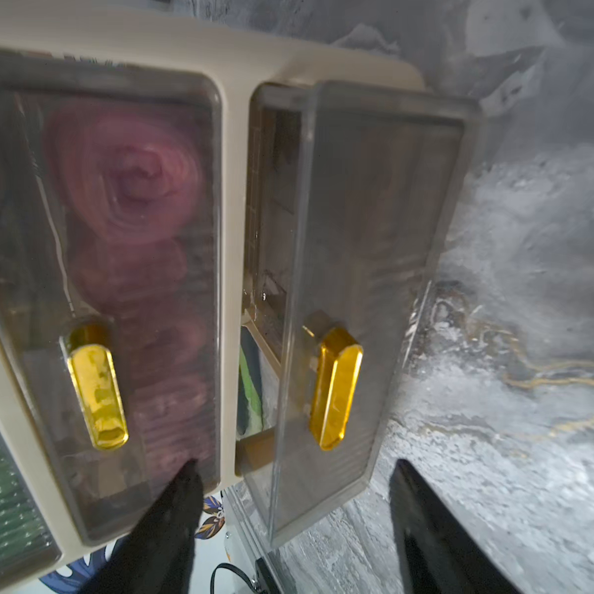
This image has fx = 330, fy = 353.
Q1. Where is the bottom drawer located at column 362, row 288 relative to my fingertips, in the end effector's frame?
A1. 21 mm right, 37 mm up, 41 mm forward

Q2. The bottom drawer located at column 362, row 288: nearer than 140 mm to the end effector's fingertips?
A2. yes

